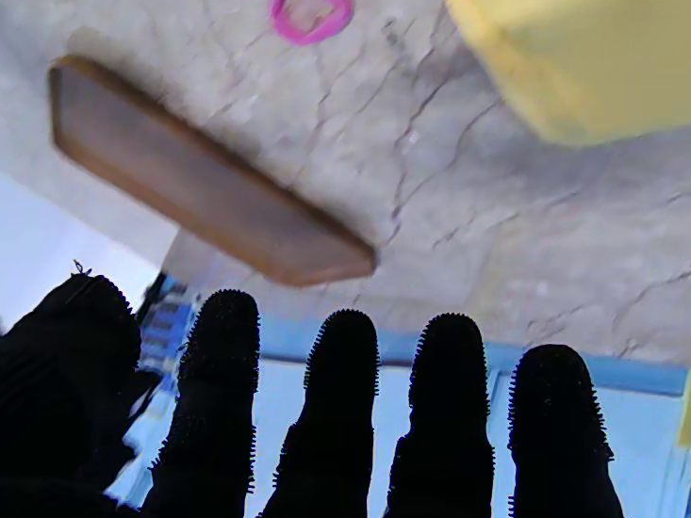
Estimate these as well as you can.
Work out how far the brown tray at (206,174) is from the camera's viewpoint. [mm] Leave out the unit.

434

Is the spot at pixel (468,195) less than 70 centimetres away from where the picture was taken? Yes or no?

yes

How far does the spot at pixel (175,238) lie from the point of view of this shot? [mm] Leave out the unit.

693

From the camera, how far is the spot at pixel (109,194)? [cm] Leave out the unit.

63.6

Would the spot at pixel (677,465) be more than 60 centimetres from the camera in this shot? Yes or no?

no

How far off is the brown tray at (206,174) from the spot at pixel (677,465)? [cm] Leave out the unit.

42.4

